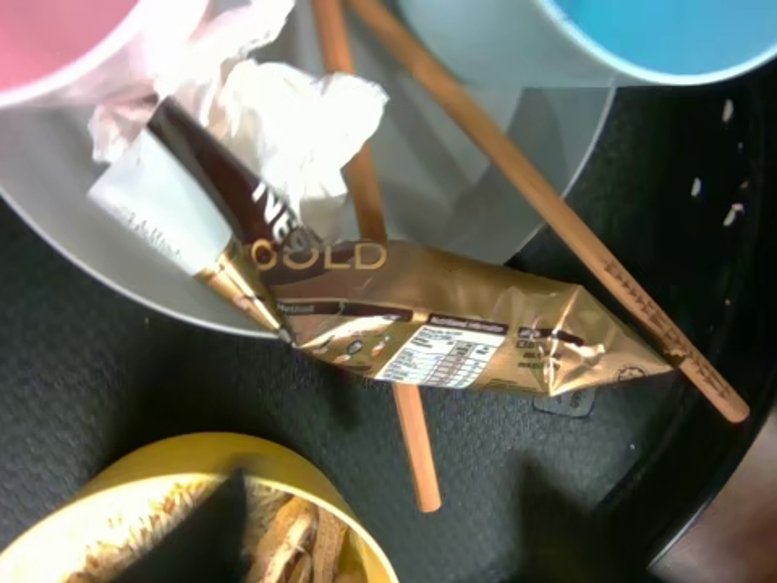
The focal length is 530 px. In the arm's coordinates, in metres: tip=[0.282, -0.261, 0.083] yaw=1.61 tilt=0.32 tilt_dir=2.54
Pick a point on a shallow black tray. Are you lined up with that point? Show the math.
Shallow black tray: pixel (33, 374)
Going straight down, the gripper lands at: (334, 338)
Offset right in the picture: about -0.095 m
Offset up in the picture: about -0.008 m
Picture right, in the arm's axes = (cos(yaw), sin(yaw)) = (cos(1.61), sin(1.61)) = (-0.039, 0.999)
Picture up, in the arm's axes = (-sin(yaw), cos(yaw)) = (-0.999, -0.039)
Move = offset right * picture right + offset up * picture up = -0.095 * (-0.039, 0.999) + (-0.008) * (-0.999, -0.039) = (0.012, -0.095) m
Target = tip + move = (0.282, -0.261) + (0.012, -0.095) = (0.294, -0.356) m
Distance to move = sqrt(0.012^2 + (-0.095)^2) = 0.096 m
Lined up (within 0.02 m)? 0.096 >= 0.02, so no
